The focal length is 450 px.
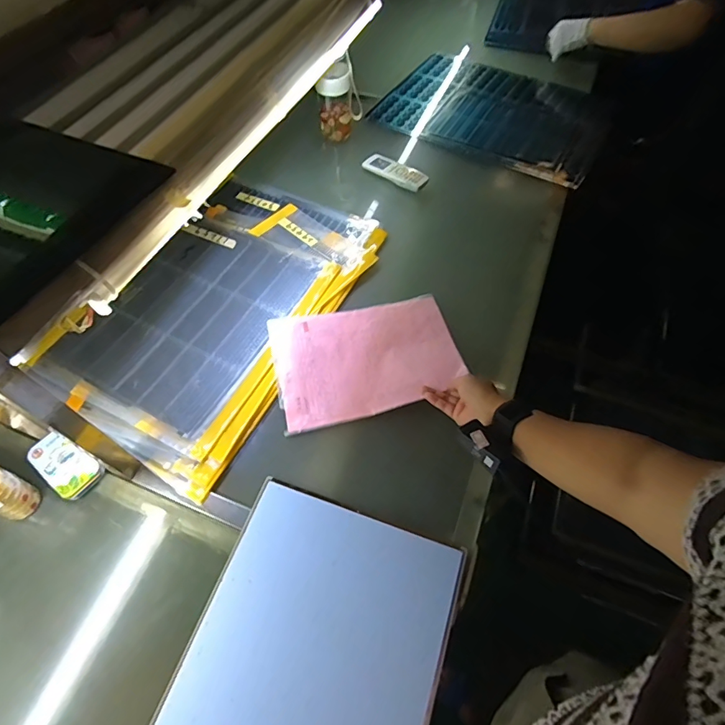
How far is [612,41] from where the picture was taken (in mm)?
1283

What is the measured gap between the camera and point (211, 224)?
934mm

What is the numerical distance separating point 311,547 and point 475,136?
0.990 meters

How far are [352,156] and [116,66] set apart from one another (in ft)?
1.699

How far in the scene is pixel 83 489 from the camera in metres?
0.647

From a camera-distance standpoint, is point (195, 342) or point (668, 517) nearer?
point (668, 517)

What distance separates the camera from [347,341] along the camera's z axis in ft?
2.600

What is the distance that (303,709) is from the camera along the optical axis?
534 mm

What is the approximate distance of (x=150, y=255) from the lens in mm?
551

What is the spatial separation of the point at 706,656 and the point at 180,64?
3.179 feet

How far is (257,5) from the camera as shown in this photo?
0.754m

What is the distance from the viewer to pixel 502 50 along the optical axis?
132.6cm

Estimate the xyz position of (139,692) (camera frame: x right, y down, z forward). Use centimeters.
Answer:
(-26.9, 39.9, 54.6)

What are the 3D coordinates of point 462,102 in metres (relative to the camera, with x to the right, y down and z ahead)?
(0.243, -0.635, 1.104)

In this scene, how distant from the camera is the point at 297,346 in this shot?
77.9 cm

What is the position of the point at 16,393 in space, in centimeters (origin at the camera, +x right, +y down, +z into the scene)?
(-33.9, 3.1, 44.3)

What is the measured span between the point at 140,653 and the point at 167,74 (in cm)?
87.4

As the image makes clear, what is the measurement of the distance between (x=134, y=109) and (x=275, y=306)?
39.1 cm

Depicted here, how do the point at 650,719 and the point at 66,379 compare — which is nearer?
the point at 650,719

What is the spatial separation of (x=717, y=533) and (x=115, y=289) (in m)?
0.581

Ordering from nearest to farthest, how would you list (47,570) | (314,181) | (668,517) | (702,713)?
(702,713) → (668,517) → (47,570) → (314,181)

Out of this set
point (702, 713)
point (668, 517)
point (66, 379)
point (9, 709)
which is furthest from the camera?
point (66, 379)

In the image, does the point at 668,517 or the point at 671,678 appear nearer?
the point at 671,678
